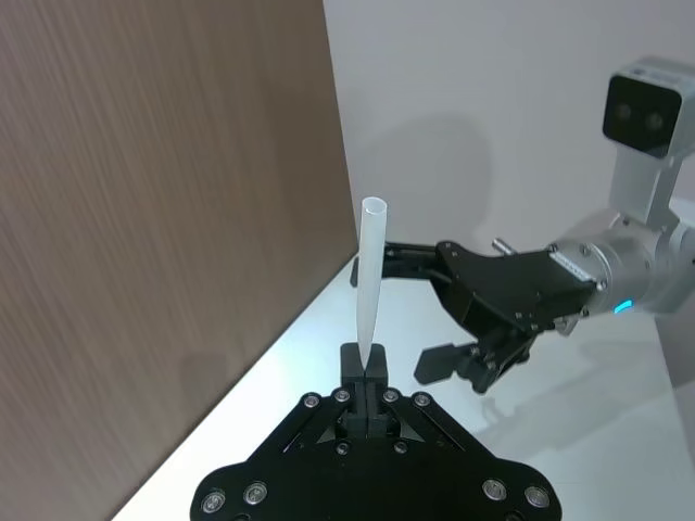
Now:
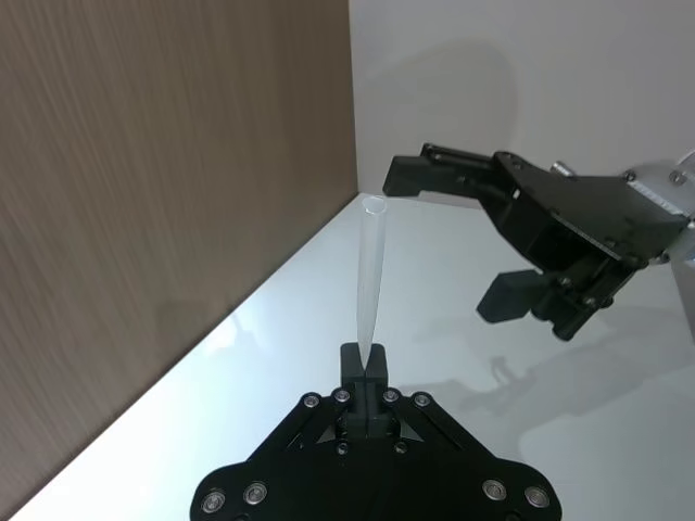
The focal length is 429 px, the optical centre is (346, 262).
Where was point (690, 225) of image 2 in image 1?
[597, 287]
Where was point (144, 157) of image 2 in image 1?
[169, 245]
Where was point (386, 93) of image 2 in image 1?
[376, 162]
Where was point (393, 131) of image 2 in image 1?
[386, 194]
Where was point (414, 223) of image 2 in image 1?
hidden
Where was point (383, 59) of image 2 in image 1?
[371, 133]
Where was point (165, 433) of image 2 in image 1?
[193, 485]
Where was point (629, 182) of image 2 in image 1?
[551, 254]
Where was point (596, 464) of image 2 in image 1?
[577, 492]
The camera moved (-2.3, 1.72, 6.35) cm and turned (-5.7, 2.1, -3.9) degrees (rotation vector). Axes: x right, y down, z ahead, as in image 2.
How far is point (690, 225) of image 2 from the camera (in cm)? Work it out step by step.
Same point in image 1: (597, 287)
Lens distortion: small
Without the rotation = (597, 287) rotated by (5.7, -2.1, 3.9) degrees = (575, 260)
Shift in x = 575 - 690 = -115 px
Pixels from centre = 575 - 346 = 229 px
Depth = (focal length · move right - pixels from centre · move ahead) / shift = (429 · (-2.3) - 229 · 6.35) / (-115) = (-986.7 - 1454.15) / (-115) = -2440.85 / (-115) = 21.2 cm
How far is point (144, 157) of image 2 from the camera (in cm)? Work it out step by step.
Same point in image 1: (169, 245)
Lens distortion: small
Without the rotation = (169, 245) rotated by (5.7, -2.1, 3.9) degrees = (151, 188)
Shift in y = 188 - 157 = 31 px
Pixels from centre = 188 - 262 = -74 px
Depth = (focal length · move down - pixels from centre · move ahead) / shift = (429 · 1.72 - (-74) · 6.35) / 31 = (737.88 - (-469.9)) / 31 = 1207.78 / 31 = 39.0 cm
